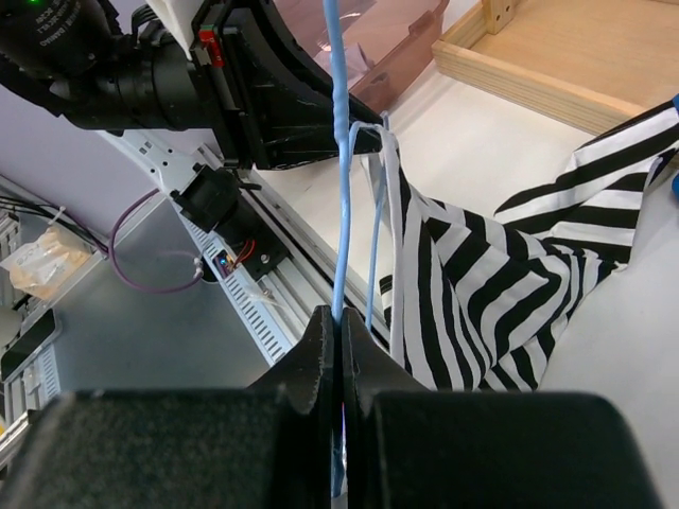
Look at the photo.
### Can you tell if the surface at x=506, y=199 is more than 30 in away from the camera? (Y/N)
N

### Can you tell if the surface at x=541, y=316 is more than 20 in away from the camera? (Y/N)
N

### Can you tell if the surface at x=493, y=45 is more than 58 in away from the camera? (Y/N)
N

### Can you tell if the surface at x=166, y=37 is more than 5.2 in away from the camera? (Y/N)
Y

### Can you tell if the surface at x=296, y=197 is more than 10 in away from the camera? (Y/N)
Y

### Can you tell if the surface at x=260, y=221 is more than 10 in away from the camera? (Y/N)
Y

